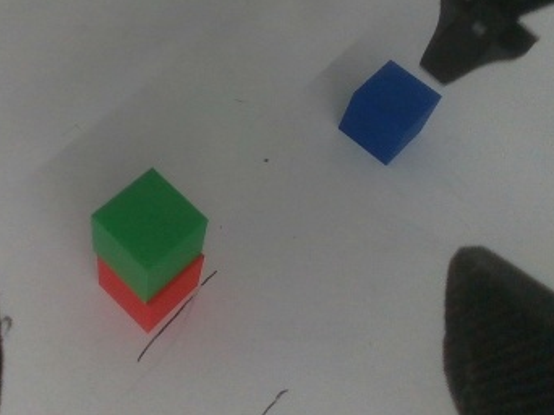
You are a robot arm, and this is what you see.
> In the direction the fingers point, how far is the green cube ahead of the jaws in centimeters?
Approx. 27 cm.
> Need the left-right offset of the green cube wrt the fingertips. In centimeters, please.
4 cm to the left.
